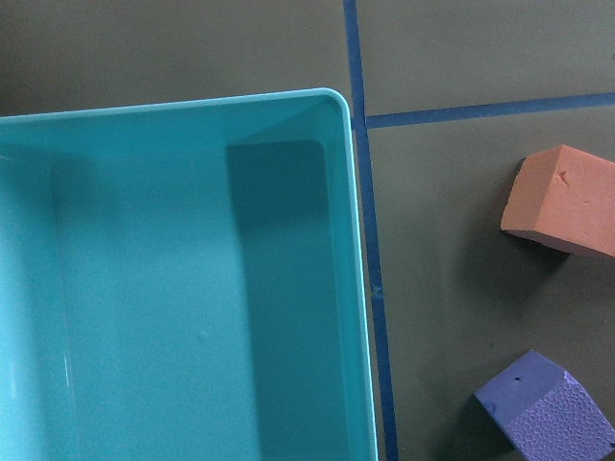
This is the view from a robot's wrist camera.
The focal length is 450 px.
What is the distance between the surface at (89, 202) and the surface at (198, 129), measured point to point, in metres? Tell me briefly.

My estimate is 0.124 m.

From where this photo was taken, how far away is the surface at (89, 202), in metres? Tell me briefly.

0.357 m or so.

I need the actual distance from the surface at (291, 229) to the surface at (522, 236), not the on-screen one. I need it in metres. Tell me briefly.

Estimated: 0.183 m.

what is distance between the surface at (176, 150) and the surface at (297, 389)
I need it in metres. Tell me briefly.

Close to 0.216 m.

